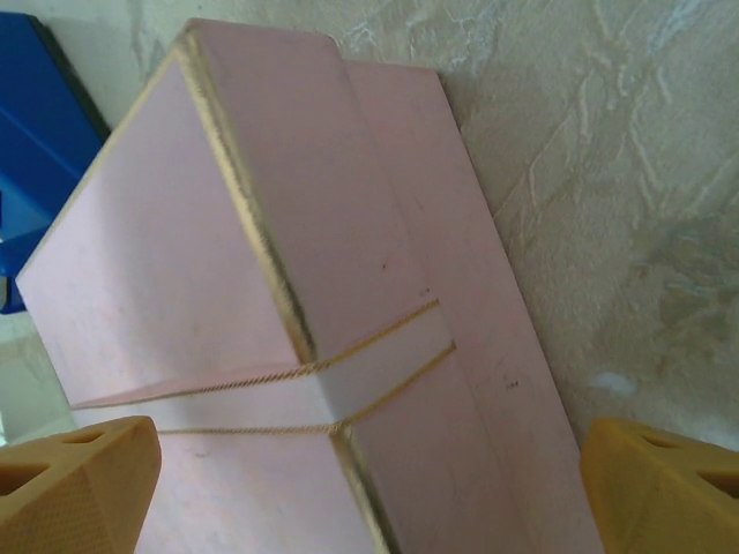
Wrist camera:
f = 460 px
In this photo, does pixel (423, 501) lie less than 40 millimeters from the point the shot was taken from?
No.
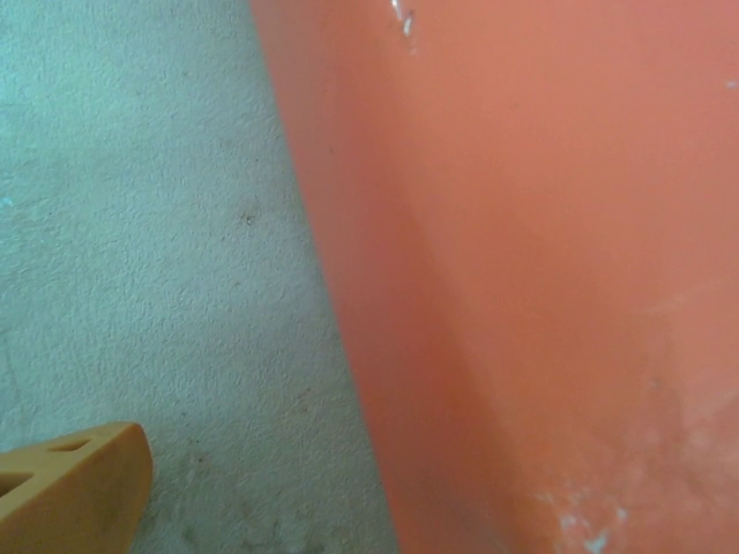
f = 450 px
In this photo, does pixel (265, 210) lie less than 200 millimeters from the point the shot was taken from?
Yes.
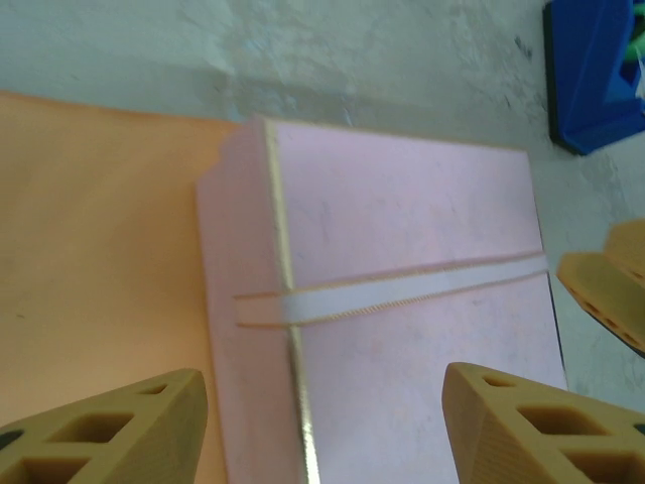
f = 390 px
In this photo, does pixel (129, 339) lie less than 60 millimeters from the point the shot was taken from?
No.
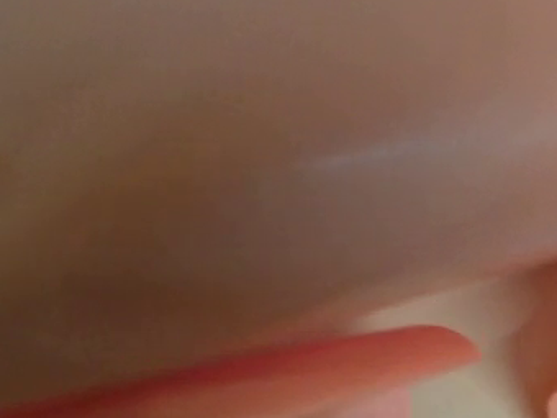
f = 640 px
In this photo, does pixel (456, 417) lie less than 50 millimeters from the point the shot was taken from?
No.
